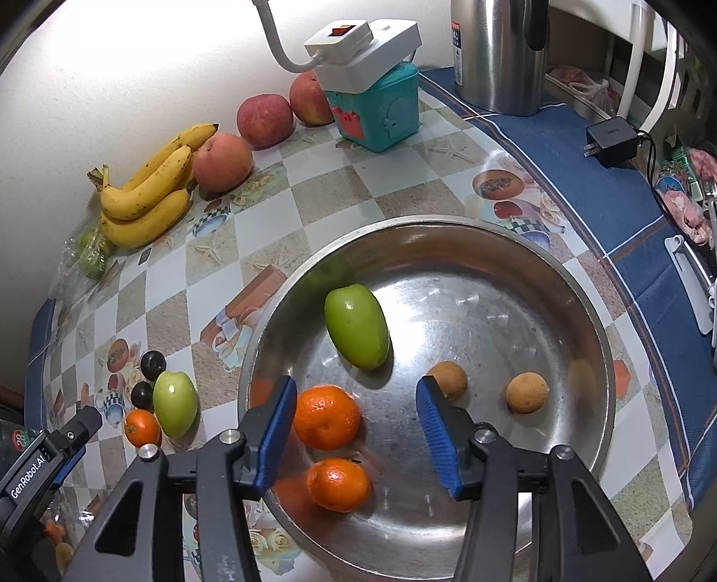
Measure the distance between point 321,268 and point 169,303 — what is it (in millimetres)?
177

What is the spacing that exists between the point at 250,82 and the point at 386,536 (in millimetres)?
505

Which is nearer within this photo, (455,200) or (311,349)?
(311,349)

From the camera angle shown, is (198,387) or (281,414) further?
(198,387)

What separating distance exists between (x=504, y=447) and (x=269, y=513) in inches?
6.76

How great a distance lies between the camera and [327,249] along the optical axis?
7.38 inches

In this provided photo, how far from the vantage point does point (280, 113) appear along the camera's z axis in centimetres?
28.8

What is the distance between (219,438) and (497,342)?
0.552 feet

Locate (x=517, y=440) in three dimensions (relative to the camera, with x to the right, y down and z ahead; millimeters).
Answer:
(100, 92, 140)

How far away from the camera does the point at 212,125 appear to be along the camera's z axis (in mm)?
286

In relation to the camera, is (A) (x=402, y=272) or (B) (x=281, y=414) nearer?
(B) (x=281, y=414)

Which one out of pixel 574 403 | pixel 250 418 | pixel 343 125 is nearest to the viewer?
pixel 250 418

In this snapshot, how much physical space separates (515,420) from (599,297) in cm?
11.9

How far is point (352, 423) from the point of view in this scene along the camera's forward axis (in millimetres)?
146

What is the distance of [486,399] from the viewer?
0.157 m

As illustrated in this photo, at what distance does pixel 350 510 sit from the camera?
125mm

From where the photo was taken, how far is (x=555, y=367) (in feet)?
0.494

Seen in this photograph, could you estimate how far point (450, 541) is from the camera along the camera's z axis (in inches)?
4.49

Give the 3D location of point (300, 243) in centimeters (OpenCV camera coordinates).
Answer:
(-4.9, -4.0, 23.5)

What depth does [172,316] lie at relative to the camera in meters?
0.235

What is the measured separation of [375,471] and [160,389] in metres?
0.166

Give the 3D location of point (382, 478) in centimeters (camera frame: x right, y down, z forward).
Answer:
(1.5, 11.5, 14.8)

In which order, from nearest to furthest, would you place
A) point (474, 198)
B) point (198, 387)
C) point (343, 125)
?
point (198, 387) → point (474, 198) → point (343, 125)
